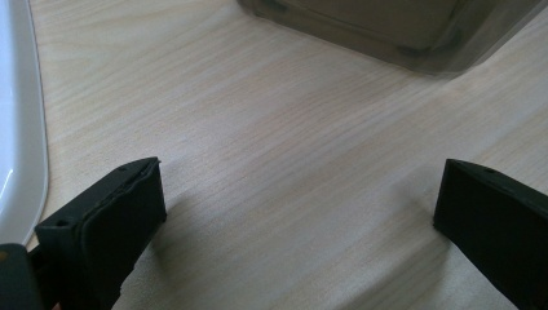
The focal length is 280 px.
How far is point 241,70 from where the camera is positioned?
129 millimetres

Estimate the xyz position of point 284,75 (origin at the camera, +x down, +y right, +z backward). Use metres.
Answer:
(-0.036, 0.005, -0.127)

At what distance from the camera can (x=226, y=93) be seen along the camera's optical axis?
0.405 ft

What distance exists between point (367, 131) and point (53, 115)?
0.133 m

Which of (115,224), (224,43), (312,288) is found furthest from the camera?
(224,43)

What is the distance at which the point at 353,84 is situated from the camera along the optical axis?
12.5 cm

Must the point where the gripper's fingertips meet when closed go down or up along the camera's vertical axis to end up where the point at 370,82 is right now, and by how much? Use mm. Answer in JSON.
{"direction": "up", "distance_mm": 40}

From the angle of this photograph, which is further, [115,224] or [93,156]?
[93,156]

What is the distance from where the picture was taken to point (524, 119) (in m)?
0.117

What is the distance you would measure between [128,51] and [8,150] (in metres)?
0.064

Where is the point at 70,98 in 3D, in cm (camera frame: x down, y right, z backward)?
(-2.5, -9.0, -12.3)

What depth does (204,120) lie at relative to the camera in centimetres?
11.8

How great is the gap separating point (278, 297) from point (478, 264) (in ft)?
0.188

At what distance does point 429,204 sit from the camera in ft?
0.335

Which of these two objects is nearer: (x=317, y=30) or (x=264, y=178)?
(x=264, y=178)

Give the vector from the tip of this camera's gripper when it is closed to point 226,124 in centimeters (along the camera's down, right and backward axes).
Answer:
(-2.0, -2.9, -0.3)

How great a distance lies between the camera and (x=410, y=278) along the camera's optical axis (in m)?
0.092

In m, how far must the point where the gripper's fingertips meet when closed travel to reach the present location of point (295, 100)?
0.032

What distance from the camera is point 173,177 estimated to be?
10.7 centimetres

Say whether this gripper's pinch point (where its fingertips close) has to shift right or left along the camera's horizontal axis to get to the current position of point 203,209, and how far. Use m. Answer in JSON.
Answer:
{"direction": "left", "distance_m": 0.035}

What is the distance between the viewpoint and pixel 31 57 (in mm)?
133

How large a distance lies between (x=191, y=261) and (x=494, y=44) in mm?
167

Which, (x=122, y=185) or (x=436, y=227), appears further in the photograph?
(x=436, y=227)

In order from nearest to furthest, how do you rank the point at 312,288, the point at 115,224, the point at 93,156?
the point at 115,224, the point at 312,288, the point at 93,156

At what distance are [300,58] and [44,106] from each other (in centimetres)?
11.6

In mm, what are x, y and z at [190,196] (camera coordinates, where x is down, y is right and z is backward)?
(15, -31, -104)

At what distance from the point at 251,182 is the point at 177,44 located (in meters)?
0.080
